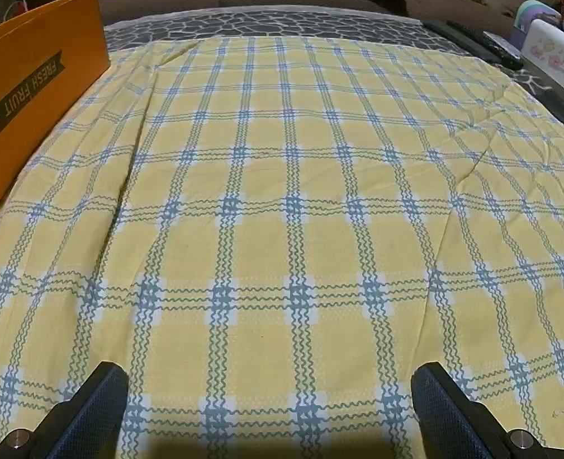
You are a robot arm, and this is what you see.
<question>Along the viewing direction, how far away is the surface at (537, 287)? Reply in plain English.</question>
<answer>Close to 13.0 cm.</answer>
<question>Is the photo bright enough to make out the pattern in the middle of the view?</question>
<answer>Yes, the lighting is good enough to see the pattern clearly.</answer>
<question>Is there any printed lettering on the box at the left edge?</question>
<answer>Yes, there is dark lettering printed on its side.</answer>
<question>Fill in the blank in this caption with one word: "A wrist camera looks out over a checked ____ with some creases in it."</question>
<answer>Cloth</answer>
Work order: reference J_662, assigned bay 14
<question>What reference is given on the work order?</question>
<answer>J_662</answer>
